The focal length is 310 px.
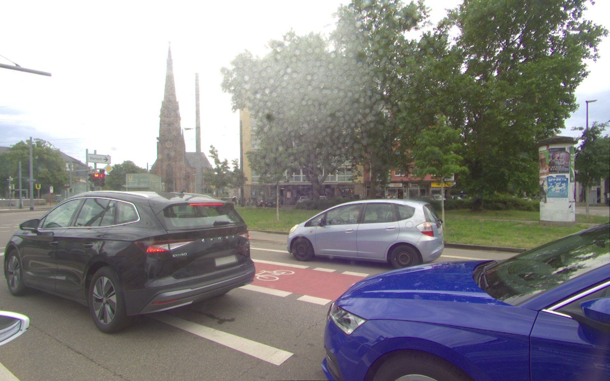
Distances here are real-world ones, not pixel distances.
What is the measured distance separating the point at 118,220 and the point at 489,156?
27.5m

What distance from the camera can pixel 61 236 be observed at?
4216mm

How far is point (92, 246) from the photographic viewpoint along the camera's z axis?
3.69m

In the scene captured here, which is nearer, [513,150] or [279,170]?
[279,170]

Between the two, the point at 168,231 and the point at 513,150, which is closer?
the point at 168,231

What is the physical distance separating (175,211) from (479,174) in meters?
28.4

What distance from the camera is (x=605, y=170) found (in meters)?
18.7

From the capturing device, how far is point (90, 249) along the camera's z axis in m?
3.67

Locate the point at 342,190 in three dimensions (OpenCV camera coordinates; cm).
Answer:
(679, -107, 5639)

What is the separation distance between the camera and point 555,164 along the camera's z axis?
48.9ft

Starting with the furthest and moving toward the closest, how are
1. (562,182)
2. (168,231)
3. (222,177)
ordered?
(222,177)
(562,182)
(168,231)

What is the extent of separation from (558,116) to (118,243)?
94.0 ft

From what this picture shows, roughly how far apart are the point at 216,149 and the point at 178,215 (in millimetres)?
25973

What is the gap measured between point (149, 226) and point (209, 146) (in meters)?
26.5

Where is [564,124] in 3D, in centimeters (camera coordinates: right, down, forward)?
(1963, -523, 2360)

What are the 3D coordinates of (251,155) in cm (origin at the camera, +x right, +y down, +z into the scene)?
(-722, -528, 4198)

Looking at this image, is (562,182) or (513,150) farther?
(513,150)

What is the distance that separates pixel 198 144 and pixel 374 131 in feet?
51.7

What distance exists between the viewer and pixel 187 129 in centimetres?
2304

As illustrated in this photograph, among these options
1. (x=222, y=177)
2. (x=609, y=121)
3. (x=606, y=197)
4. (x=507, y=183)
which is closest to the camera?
(x=609, y=121)

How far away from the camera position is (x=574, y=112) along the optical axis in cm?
2296

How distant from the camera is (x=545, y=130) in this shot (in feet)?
74.1

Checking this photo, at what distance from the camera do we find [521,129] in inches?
828
